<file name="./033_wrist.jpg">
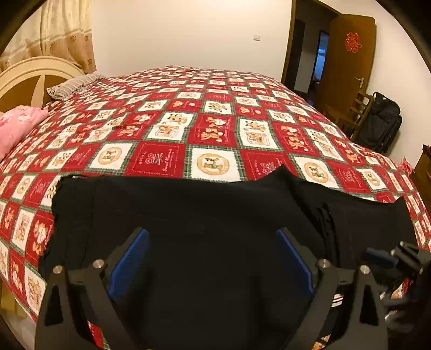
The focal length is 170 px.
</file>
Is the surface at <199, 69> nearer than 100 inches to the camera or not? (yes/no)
Yes
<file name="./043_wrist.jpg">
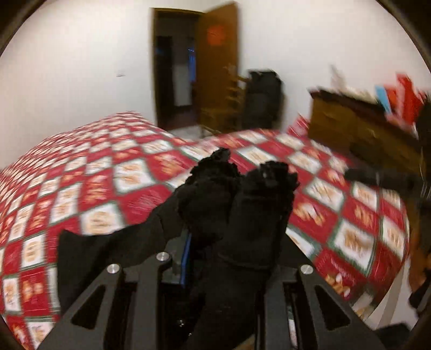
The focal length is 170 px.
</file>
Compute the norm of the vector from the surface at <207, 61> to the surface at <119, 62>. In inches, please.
Straight line: 50.2 inches.
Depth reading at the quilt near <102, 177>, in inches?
Depth: 14.3 inches.
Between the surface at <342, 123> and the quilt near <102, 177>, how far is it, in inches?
Estimated: 45.5 inches.
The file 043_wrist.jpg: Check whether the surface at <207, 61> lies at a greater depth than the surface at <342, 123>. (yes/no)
Yes
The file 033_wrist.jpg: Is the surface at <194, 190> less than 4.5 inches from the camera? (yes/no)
No
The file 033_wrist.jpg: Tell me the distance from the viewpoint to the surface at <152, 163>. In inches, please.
About 10.1 inches from the camera.
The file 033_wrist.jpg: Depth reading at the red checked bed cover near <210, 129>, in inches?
Approximately 13.7 inches.
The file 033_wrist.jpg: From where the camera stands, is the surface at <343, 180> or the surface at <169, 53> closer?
Looks like the surface at <343, 180>.
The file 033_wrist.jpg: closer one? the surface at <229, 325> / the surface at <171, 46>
The surface at <229, 325> is closer.
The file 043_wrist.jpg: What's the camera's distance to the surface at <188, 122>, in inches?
I'd say 121.2 inches.
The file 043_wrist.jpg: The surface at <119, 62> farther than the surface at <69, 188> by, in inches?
Around 44.6 inches, I think.
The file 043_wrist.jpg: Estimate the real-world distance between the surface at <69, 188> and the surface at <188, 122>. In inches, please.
It's about 118.6 inches.
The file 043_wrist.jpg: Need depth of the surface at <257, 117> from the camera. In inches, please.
Around 65.1 inches.
